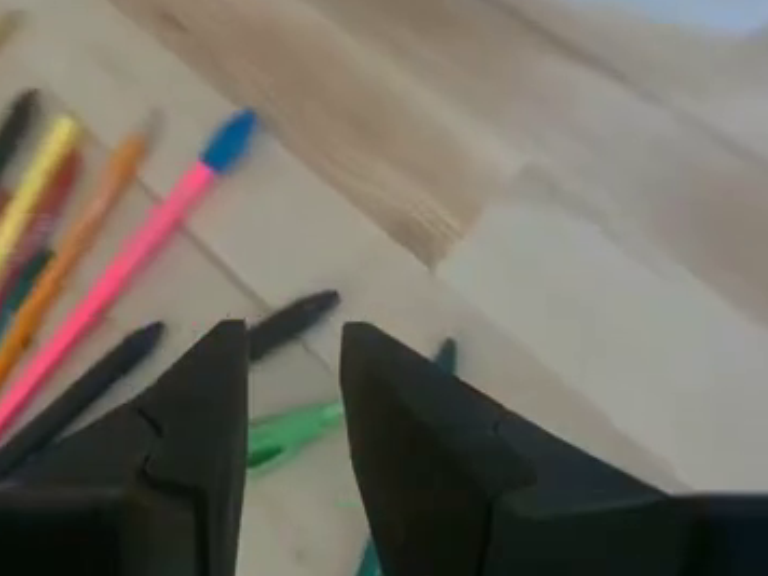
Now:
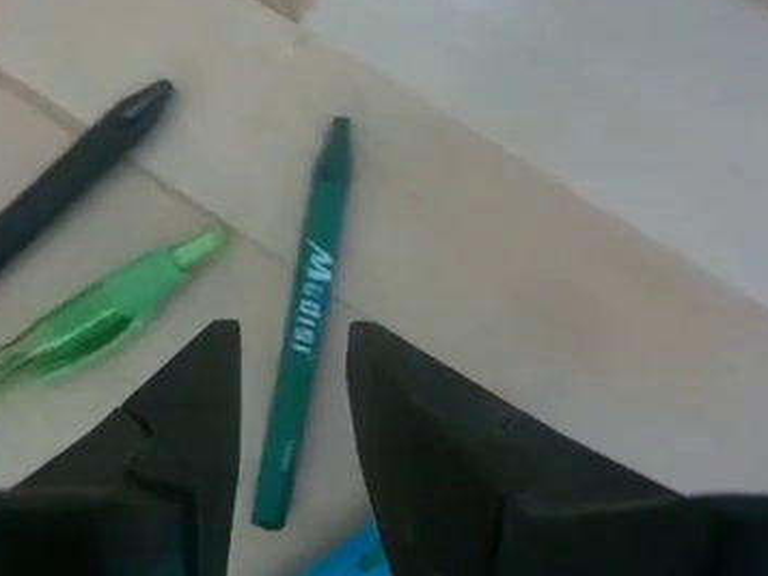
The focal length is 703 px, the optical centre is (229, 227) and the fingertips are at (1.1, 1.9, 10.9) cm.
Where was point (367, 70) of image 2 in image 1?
[475, 309]
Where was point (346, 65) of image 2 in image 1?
[460, 303]
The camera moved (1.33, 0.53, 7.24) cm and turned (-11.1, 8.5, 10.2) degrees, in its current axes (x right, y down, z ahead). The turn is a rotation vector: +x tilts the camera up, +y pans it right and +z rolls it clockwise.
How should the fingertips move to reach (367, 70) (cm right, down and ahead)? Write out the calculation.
In image 1: (475, 309)
Lens distortion: small
Corrected for the turn = (475, 309) rotated by (11.1, -8.5, -10.2) degrees = (362, 138)
Shift in y = 138 - 70 = 68 px
Pixels from centre = 138 - 227 = -89 px
Depth = (focal length × move down - pixels from centre × move ahead) / shift = (703 × 0.53 - (-89) × 7.24) / 68 = (372.59 - (-644.36)) / 68 = 1016.95 / 68 = 15.0 cm
Right of the camera = (x - centre x) × depth / focal length = (367 - 229) × 15.0 / 703 = 2.9 cm
Down from the camera = (y - centre y) × depth / focal length = (70 - 227) × 15.0 / 703 = -3.3 cm
Offset = (right, down, depth) - fingertips = (2.9, -3.3, 15.0) - (1.1, 1.9, 10.9) = (1.8, -5.2, 4.1) cm
If I closed now, would that point be between the fingertips? no
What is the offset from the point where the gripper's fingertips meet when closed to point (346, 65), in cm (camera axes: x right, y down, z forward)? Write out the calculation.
In image 1: (460, 303)
Lens distortion: small
Corrected for the turn = (460, 303) rotated by (11.1, -8.5, -10.2) degrees = (347, 135)
Shift in y = 135 - 65 = 70 px
Pixels from centre = 135 - 227 = -92 px
Depth = (focal length × move down - pixels from centre × move ahead) / shift = (703 × 0.53 - (-92) × 7.24) / 70 = (372.59 - (-666.08)) / 70 = 1038.67 / 70 = 14.8 cm
Right of the camera = (x - centre x) × depth / focal length = (346 - 229) × 14.8 / 703 = 2.5 cm
Down from the camera = (y - centre y) × depth / focal length = (65 - 227) × 14.8 / 703 = -3.4 cm
Offset = (right, down, depth) - fingertips = (2.5, -3.4, 14.8) - (1.1, 1.9, 10.9) = (1.4, -5.3, 3.9) cm
If I closed now, would that point be between the fingertips? no
